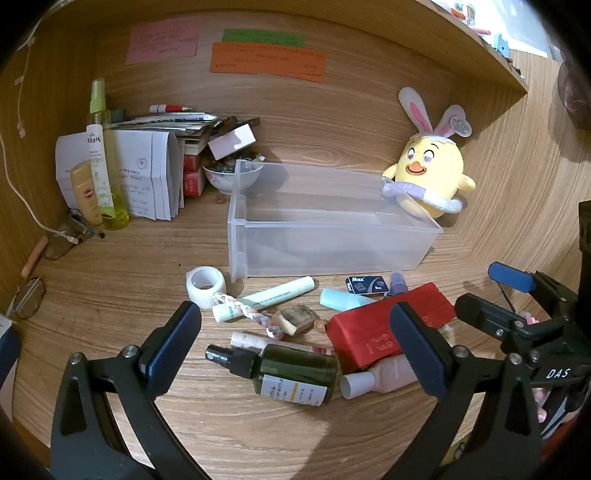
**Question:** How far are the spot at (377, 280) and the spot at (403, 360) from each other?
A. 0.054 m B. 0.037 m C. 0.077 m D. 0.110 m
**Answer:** D

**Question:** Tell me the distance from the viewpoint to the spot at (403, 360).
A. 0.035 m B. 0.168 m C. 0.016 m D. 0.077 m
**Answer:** B

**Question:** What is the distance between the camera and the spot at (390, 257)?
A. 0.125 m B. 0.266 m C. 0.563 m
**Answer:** B

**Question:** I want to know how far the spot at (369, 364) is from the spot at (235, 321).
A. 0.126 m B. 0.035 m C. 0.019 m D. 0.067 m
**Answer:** A

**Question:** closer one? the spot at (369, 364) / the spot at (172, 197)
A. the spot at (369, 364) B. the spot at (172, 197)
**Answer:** A

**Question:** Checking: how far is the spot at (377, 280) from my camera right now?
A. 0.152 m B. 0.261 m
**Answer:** B

